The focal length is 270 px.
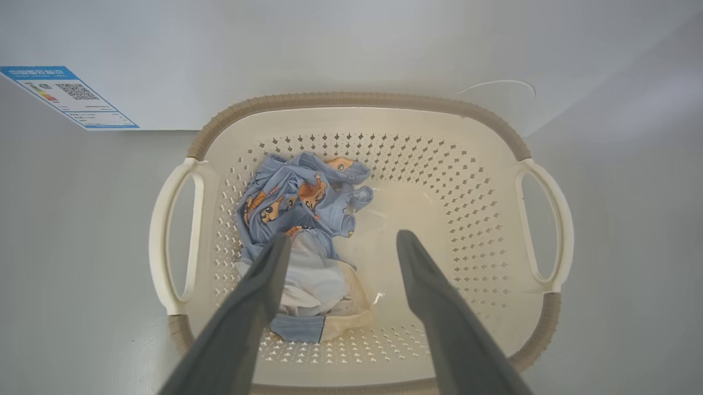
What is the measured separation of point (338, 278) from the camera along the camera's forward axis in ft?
0.919

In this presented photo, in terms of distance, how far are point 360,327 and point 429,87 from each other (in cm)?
26.8

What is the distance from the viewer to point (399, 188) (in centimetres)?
36.1

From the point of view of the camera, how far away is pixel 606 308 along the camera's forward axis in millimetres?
337

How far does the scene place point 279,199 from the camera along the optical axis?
0.279 metres

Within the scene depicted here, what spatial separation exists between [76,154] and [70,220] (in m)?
0.091

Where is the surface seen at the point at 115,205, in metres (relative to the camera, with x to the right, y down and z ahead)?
(-0.302, 0.018, 0.337)

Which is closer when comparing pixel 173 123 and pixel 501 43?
pixel 501 43

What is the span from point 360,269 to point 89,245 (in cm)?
33.6

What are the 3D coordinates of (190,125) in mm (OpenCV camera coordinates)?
(-191, -79, 318)

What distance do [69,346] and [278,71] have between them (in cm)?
38.6

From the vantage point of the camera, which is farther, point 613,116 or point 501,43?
point 613,116

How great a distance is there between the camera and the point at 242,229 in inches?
10.59

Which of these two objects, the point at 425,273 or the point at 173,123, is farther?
the point at 173,123

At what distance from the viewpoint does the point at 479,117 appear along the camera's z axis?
0.243 m

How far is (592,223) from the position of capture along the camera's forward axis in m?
0.369

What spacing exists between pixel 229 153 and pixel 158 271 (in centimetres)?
11.0

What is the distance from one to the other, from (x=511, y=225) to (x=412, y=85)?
0.537 feet

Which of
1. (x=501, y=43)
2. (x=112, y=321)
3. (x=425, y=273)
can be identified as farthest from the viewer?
(x=112, y=321)

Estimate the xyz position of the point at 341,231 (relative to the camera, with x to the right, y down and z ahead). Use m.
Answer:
(-0.009, 0.043, 0.288)

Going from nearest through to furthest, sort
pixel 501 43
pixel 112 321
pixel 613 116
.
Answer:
1. pixel 501 43
2. pixel 112 321
3. pixel 613 116

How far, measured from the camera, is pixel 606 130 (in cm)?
41.7

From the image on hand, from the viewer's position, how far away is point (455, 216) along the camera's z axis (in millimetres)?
328
